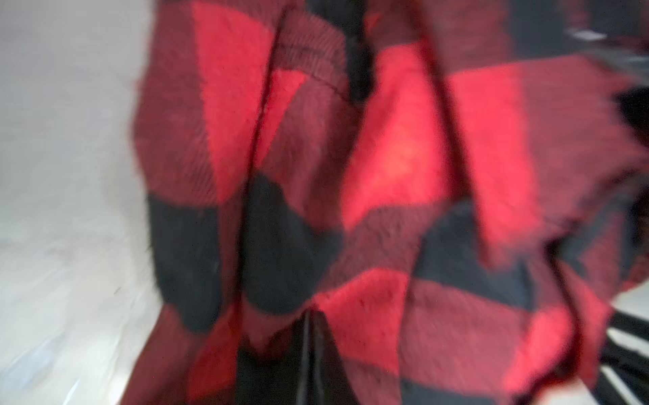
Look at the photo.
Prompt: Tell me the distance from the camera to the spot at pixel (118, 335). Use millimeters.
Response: About 99 mm.

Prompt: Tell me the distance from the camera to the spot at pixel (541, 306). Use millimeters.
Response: About 89 mm.

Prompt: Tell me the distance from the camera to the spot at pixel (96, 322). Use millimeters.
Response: About 96 mm.

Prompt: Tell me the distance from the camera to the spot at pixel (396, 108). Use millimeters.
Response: About 73 mm.

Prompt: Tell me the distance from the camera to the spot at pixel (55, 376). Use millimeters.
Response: About 95 mm.

